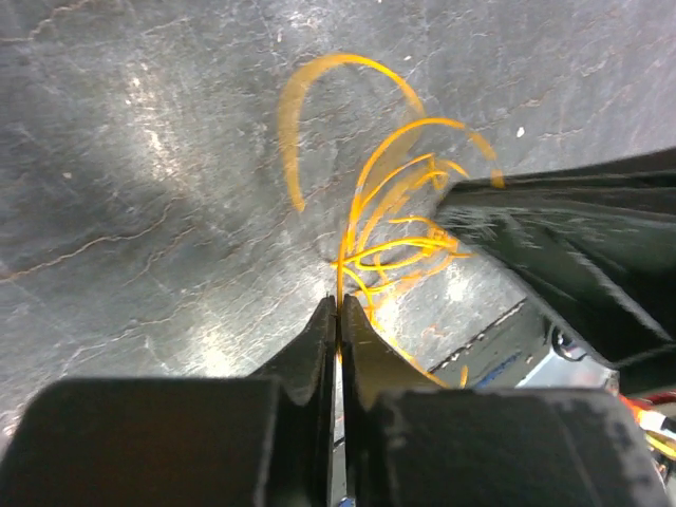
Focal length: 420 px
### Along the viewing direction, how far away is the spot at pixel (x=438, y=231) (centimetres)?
22.5 cm

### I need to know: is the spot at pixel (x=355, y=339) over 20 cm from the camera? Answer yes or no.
No

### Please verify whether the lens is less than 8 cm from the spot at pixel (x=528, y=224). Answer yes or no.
No

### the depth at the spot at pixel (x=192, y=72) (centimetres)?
11.5 cm

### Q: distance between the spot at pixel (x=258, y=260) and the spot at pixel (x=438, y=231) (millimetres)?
111 mm

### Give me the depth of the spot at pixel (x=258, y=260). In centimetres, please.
15.3 cm

